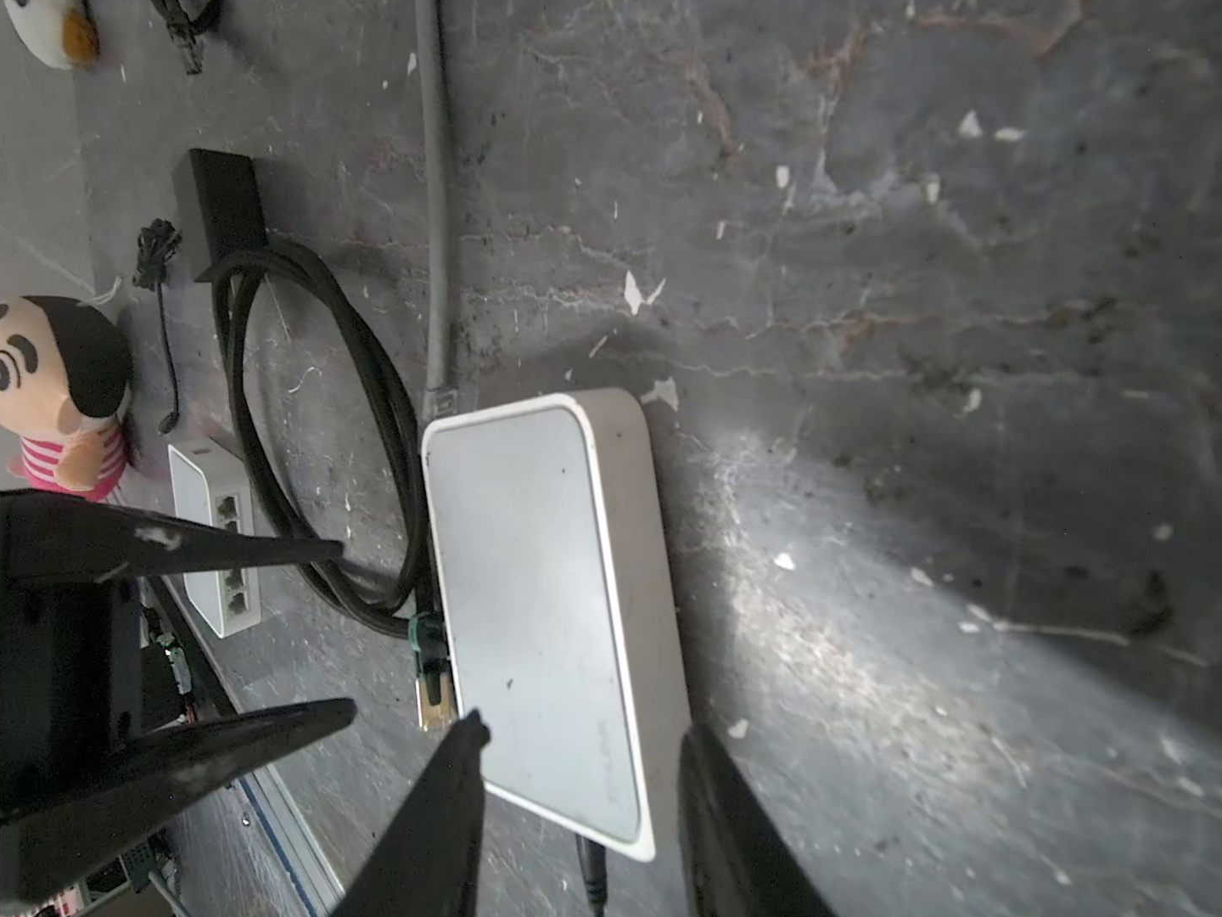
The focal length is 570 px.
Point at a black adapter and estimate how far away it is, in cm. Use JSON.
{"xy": [216, 191], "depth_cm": 25.9}
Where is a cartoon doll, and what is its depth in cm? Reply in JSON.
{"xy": [47, 361], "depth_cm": 42.5}
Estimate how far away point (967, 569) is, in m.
0.105
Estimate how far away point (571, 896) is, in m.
0.196
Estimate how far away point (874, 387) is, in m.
0.110
